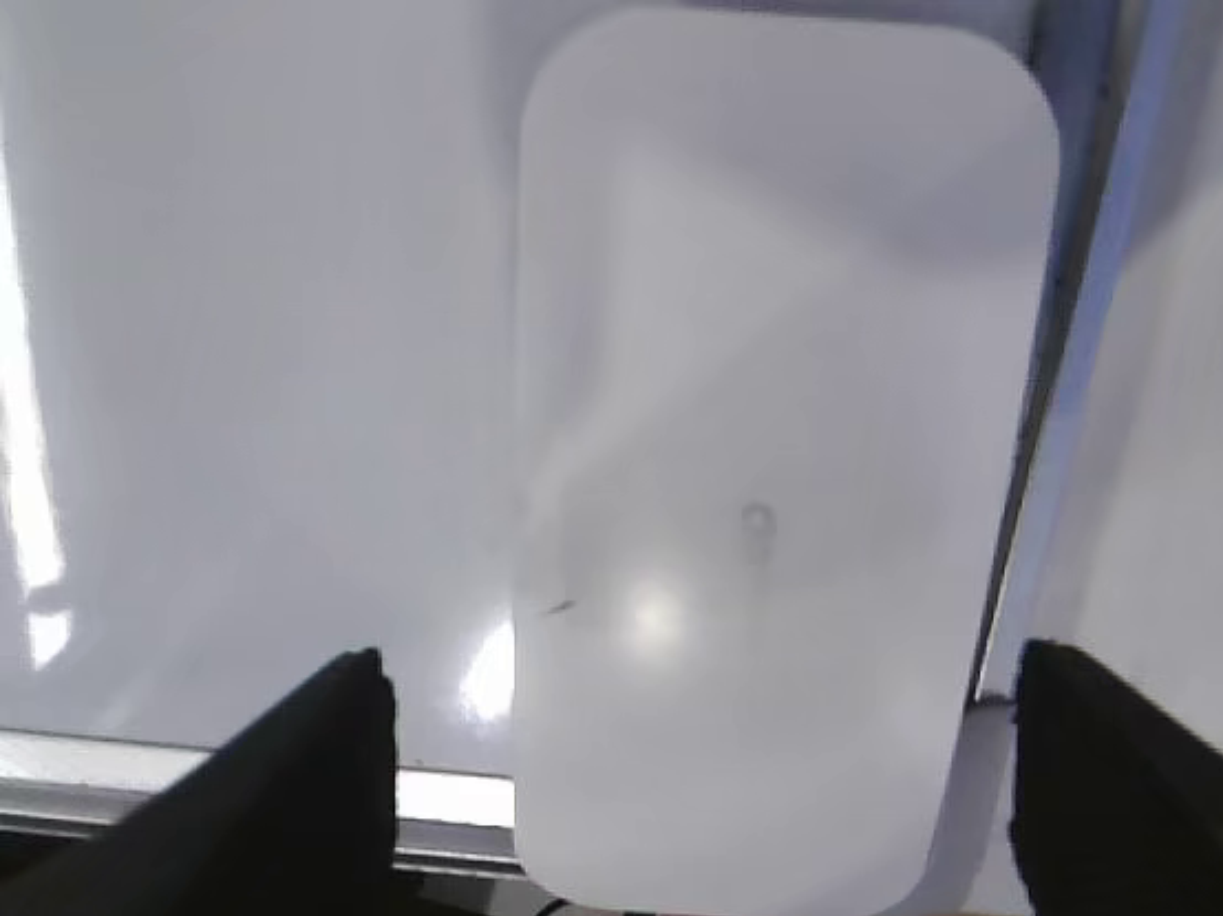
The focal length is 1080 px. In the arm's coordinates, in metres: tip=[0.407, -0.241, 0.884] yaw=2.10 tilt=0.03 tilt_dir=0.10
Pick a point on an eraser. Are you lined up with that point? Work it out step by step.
Eraser: pixel (771, 440)
Spot straight below the gripper: (700, 605)
Gap right in the picture ≈ 0.009 m
Gap up in the picture ≈ 0.023 m
Picture right, in the arm's axes = (cos(yaw), sin(yaw)) = (cos(2.10), sin(2.10)) = (-0.505, 0.863)
Picture up, in the arm's axes = (-sin(yaw), cos(yaw)) = (-0.863, -0.505)
Move = gap right * picture right + gap up * picture up = 0.009 * (-0.505, 0.863) + 0.023 * (-0.863, -0.505) = (-0.024, -0.004) m
Target = tip + move = (0.407, -0.241) + (-0.024, -0.004) = (0.383, -0.245) m
Length of the move = sqrt((-0.024)^2 + (-0.004)^2) = 0.024 m
Lined up (within 0.02 m)? 0.024 >= 0.02, so no
